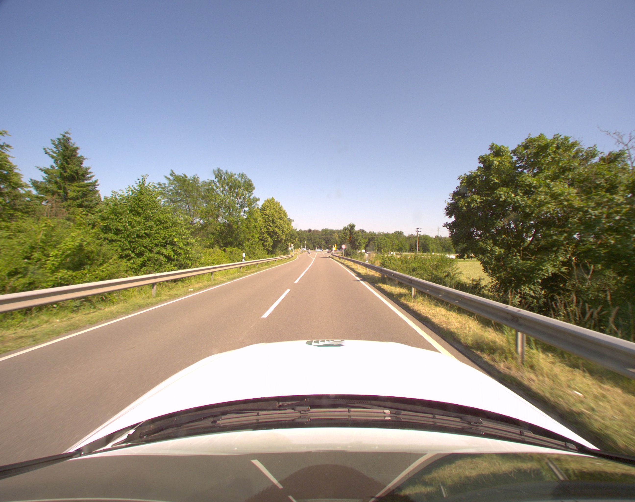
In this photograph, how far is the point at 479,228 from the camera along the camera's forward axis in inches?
331

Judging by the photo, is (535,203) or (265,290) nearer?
(535,203)

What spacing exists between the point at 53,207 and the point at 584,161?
40.0 m

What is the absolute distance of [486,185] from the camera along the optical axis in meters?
8.23

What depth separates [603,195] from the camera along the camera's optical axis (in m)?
5.81

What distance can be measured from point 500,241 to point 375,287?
468 centimetres

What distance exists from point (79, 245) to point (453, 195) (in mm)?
12784

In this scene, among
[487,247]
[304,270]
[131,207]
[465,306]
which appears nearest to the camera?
[465,306]

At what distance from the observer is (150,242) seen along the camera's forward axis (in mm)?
11118

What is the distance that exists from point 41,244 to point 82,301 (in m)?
1.95

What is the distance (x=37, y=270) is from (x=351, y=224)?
149 feet

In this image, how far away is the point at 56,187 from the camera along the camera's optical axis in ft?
85.3

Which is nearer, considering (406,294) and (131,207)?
(406,294)

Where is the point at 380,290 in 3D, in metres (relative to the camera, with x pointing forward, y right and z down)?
(8.98, 2.22, 1.51)

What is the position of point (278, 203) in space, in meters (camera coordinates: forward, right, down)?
(39.03, -7.14, -7.53)

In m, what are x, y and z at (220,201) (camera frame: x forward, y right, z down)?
(24.35, -10.38, -4.83)

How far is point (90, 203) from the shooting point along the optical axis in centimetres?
2671

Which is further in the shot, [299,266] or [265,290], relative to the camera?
[299,266]

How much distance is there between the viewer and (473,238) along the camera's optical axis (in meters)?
10.2

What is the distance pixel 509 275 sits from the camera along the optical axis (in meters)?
8.03

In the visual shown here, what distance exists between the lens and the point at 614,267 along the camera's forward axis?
5185mm

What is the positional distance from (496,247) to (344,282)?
237 inches

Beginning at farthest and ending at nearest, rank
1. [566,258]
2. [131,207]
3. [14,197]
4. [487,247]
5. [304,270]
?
1. [14,197]
2. [304,270]
3. [131,207]
4. [487,247]
5. [566,258]
